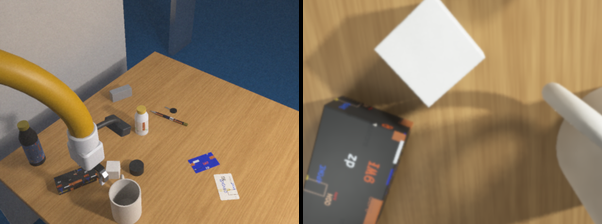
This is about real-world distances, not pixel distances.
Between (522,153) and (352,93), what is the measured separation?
0.380 ft

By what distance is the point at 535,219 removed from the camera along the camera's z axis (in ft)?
0.723

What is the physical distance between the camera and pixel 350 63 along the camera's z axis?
20.1 cm

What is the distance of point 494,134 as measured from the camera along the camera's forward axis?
20.6 centimetres

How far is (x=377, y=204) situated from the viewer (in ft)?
0.636

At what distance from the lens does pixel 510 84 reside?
7.77 inches

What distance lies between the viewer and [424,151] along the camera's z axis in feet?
0.696

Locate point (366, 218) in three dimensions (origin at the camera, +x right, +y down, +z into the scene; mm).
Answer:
(-53, 67, 197)

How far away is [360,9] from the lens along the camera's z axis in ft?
0.632

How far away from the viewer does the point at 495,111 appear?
20.2cm

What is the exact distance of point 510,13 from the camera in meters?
0.187

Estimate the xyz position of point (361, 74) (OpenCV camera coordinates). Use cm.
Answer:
(-5.5, -2.2, 20.2)

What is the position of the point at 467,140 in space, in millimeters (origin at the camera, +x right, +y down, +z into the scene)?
(10, 19, 208)
